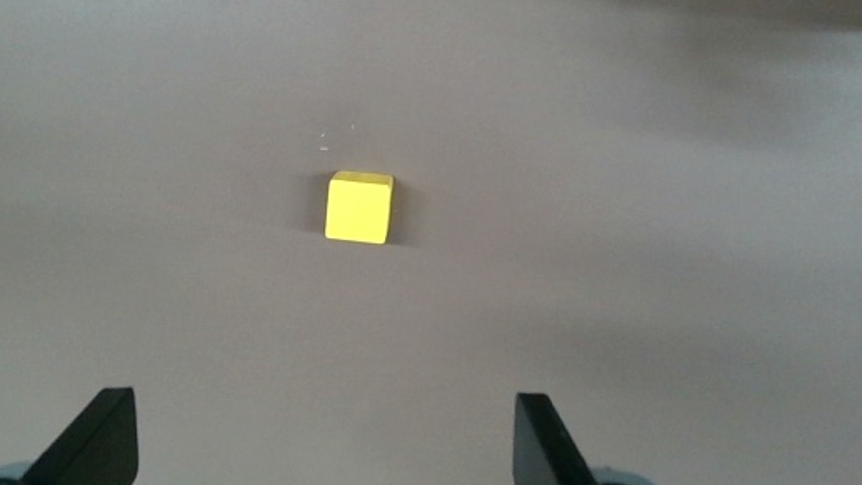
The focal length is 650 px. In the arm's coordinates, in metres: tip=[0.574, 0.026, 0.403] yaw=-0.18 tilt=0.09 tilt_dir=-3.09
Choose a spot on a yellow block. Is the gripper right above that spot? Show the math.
Yellow block: pixel (360, 195)
Spot straight below the gripper: (398, 178)
Gap right in the image ≈ -0.027 m
Gap up in the image ≈ -0.006 m
Image right, in the arm's axes = (cos(yaw), sin(yaw)) = (cos(-0.18), sin(-0.18)) = (0.984, -0.179)
Image up, in the arm's axes = (-sin(yaw), cos(yaw)) = (0.179, 0.984)
Move = gap right · image right + gap up · image up = -0.027 · (0.984, -0.179) + (-0.006) · (0.179, 0.984) = (-0.028, -0.001) m
New position = tip + move = (0.574, 0.026) + (-0.028, -0.001) = (0.546, 0.025) m
Length of the move = √((-0.028)² + (-0.001)²) = 0.028 m
Lined up (within 0.02 m)? 0.028 ≥ 0.02, so no
